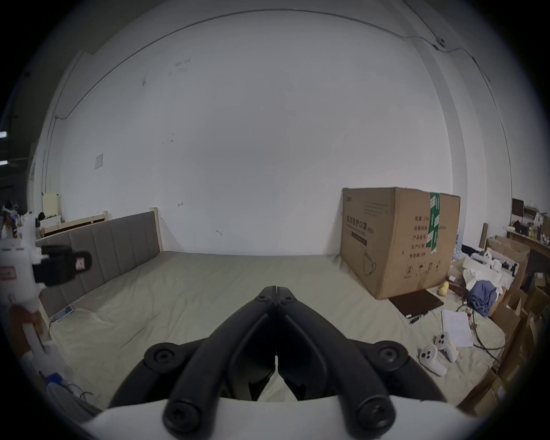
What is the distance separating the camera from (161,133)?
1078 mm

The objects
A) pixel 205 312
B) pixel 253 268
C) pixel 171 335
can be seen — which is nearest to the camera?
pixel 171 335

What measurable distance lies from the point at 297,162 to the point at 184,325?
113.4cm

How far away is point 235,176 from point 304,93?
841 millimetres

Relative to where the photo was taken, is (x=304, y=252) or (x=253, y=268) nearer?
(x=253, y=268)

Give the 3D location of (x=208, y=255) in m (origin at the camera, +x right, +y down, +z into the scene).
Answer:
(-0.507, 0.269, 1.161)

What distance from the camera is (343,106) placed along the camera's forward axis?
99.5cm

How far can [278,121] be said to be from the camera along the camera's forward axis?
3.437ft

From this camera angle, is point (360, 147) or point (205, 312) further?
point (360, 147)

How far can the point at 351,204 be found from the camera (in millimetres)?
974

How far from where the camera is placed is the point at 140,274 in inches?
30.03

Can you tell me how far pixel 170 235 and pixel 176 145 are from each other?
0.770 metres

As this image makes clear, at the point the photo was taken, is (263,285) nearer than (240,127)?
Yes

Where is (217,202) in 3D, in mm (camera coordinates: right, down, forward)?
(-431, -137, 1169)

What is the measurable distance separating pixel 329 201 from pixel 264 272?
67.3cm

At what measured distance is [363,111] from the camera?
99.1cm

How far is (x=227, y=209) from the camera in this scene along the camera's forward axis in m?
1.176

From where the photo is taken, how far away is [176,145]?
43.23 inches

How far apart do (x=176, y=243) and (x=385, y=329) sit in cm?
150.8

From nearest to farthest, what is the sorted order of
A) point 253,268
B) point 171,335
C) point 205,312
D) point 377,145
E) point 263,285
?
point 171,335, point 205,312, point 263,285, point 253,268, point 377,145

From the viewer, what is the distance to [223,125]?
1.063 metres

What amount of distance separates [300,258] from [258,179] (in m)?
0.634

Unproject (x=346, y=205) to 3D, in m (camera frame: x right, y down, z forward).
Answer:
(0.502, -0.106, 1.065)
